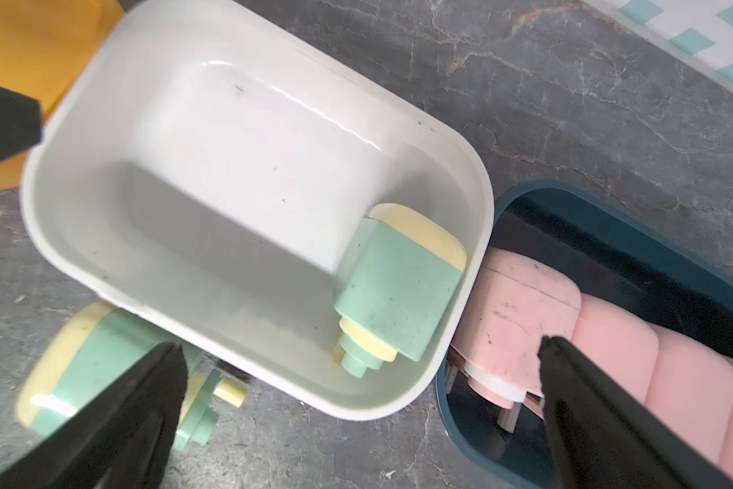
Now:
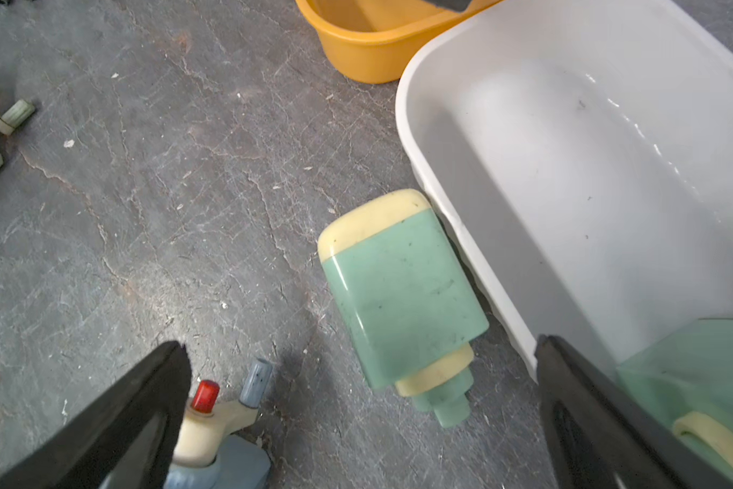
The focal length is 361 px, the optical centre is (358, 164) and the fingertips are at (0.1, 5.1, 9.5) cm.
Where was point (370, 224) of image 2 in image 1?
[54, 369]
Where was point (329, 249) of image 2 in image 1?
[33, 403]
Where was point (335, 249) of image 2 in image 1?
[39, 401]
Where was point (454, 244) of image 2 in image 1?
[144, 325]
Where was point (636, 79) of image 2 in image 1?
[258, 57]
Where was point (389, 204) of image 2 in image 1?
[63, 342]
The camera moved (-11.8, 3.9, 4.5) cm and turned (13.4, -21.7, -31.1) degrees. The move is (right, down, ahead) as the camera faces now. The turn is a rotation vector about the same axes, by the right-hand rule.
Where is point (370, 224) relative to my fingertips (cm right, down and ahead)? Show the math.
Same point in image 1: (54, 369)
Lens distortion: small
Corrected for the turn = (54, 369) rotated by (-13.4, 21.7, 31.1) degrees = (149, 287)
Shift in x = 149 - 370 = -221 px
Pixels from centre = 149 - 358 = -209 px
Depth = (focal length * move right - pixels from centre * move ahead) / shift = (361 * (-11.8) - (-209) * 4.5) / (-221) = (-4259.8 - (-940.5)) / (-221) = -3319.3 / (-221) = 15.0 cm
Right of the camera: about 0.5 cm
Down from the camera: about 2.3 cm
Offset = (right, down, depth) - fingertips = (0.5, 2.3, 15.0) - (0.1, 5.1, 9.5) = (0.4, -2.8, 5.5) cm
If I closed now, would that point be between the fingertips? no
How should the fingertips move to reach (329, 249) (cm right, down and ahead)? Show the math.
Same point in image 1: (33, 403)
Lens distortion: small
Corrected for the turn = (33, 403) rotated by (-13.4, 21.7, 31.1) degrees = (122, 301)
Shift in x = 122 - 329 = -207 px
Pixels from centre = 122 - 358 = -236 px
Depth = (focal length * move right - pixels from centre * move ahead) / shift = (361 * (-11.8) - (-236) * 4.5) / (-207) = (-4259.8 - (-1062)) / (-207) = -3197.8 / (-207) = 15.4 cm
Right of the camera: about -1.3 cm
Down from the camera: about 3.4 cm
Offset = (right, down, depth) - fingertips = (-1.3, 3.4, 15.4) - (0.1, 5.1, 9.5) = (-1.4, -1.7, 5.9) cm
If I closed now, would that point be between the fingertips? no
